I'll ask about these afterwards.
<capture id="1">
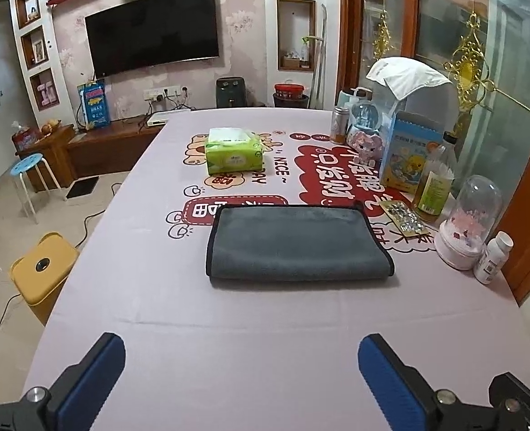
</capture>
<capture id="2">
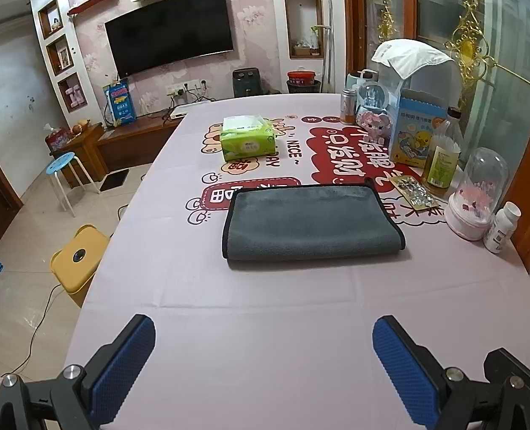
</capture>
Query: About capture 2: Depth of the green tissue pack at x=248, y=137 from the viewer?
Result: 62.2 cm
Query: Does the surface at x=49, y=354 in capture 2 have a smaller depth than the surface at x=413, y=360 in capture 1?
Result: nope
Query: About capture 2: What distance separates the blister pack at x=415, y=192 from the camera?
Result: 51.0 cm
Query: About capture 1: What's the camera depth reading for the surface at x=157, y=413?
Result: 25.5 cm
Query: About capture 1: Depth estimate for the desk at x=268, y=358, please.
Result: 32.4 cm
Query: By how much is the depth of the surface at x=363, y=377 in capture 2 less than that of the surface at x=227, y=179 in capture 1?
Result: 39.3 cm
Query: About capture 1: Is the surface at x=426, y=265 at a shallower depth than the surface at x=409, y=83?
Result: yep
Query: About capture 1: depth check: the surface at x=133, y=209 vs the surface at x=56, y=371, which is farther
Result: the surface at x=133, y=209
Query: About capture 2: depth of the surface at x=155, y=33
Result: 172.4 cm
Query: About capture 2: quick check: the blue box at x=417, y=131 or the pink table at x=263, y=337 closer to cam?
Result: the pink table
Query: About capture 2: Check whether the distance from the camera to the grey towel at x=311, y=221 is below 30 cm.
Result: nope
